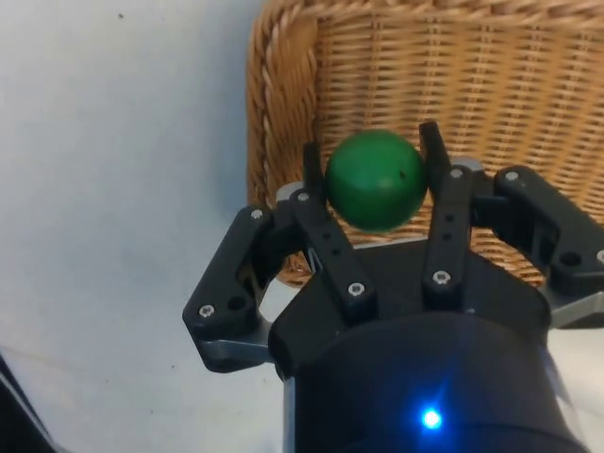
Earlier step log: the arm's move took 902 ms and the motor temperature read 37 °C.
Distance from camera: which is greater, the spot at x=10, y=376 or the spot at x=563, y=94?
The spot at x=10, y=376.
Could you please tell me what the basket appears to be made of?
Woven wicker
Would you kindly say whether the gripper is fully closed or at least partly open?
The gripper is partly open, with its fingers apart.
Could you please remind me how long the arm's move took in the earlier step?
902 ms
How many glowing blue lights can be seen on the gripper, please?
One
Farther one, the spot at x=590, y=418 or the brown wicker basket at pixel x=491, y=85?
The spot at x=590, y=418.
